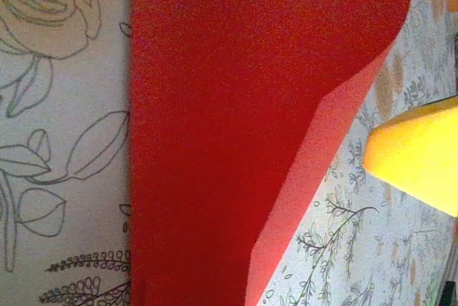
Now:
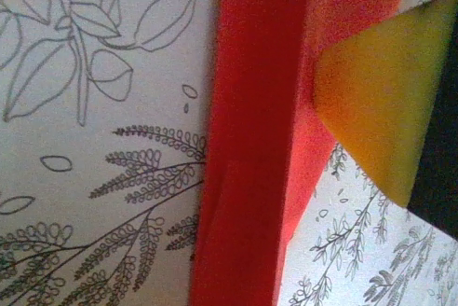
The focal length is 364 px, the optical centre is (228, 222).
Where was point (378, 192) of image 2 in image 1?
[319, 260]
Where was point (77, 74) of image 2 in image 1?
[3, 219]
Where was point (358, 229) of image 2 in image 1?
[304, 299]
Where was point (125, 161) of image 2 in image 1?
[61, 297]
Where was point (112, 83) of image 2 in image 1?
[42, 220]
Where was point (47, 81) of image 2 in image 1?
out of view
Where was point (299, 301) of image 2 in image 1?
out of view
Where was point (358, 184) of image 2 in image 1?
[300, 257]
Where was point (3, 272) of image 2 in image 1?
out of view
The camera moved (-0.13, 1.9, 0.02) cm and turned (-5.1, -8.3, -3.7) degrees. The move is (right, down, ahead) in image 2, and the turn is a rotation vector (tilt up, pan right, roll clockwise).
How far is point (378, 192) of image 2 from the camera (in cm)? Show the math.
In image 1: (319, 260)
Lens distortion: small
Without the rotation = (319, 260) rotated by (5.1, 8.3, 3.7) degrees = (375, 236)
Disparity in y = 236 − 192 = 44 px
Pixels from centre = 236 − 222 = 14 px
Depth = (focal length × move down − pixels from centre × move ahead) / disparity = (364 × 1.9 − 14 × 0.02) / 44 = (691.6 − 0.28) / 44 = 691.32 / 44 = 15.7 cm
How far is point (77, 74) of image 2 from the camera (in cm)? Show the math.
In image 1: (3, 219)
Lens distortion: small
Without the rotation = (3, 219) rotated by (5.1, 8.3, 3.7) degrees = (71, 176)
Disparity in y = 176 − 74 = 102 px
Pixels from centre = 176 − 222 = -46 px
Depth = (focal length × move down − pixels from centre × move ahead) / disparity = (364 × 1.9 − (-46) × 0.02) / 102 = (691.6 − (-0.92)) / 102 = 692.52 / 102 = 6.8 cm
